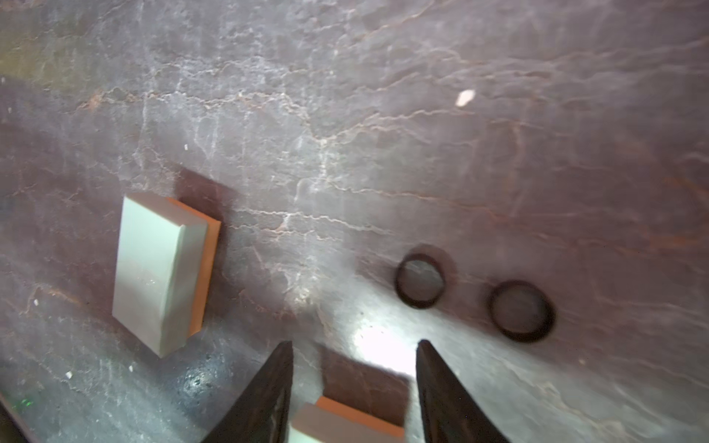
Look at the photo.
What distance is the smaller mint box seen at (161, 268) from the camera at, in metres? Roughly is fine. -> Around 0.14 metres
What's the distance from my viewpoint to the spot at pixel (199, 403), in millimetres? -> Around 181 millimetres
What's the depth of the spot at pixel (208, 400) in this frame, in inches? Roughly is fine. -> Around 7 inches
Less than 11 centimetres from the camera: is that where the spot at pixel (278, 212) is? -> No
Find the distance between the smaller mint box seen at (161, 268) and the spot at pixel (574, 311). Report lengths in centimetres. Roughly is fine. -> Around 20 centimetres
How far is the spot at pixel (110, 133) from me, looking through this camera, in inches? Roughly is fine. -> Around 8 inches
